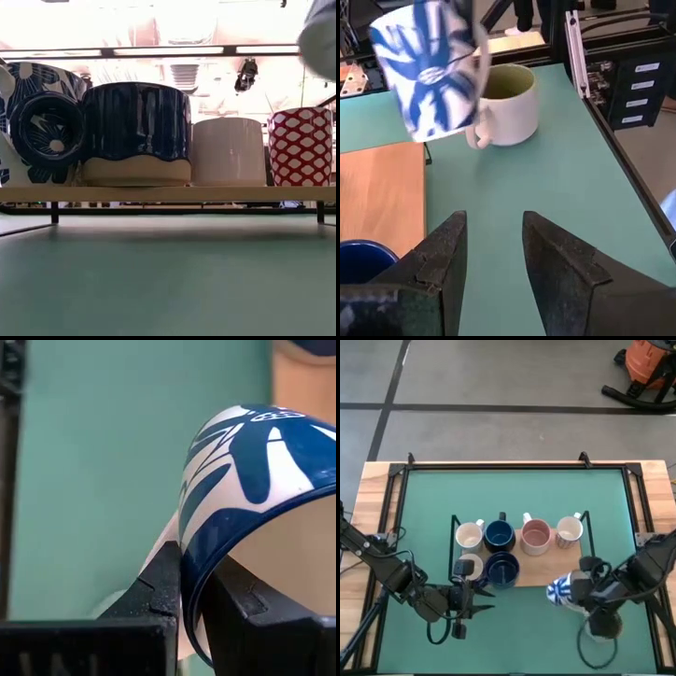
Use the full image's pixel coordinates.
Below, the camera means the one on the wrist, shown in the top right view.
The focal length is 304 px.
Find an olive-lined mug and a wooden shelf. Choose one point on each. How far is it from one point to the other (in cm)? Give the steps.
Olive-lined mug: at (507, 102), depth ≈ 39.9 cm
Wooden shelf: at (376, 182), depth ≈ 38.7 cm
Difference across the image ≈ 19.8 cm
Depth difference = 39.9 − 38.7 = 1.2 cm
Straight-line distance = √(difference across the image² + depth difference²) = √(19.8² + 1.2²) = 19.8 cm
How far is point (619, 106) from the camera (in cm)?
65.0
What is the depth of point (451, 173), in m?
0.440
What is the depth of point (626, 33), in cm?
62.0
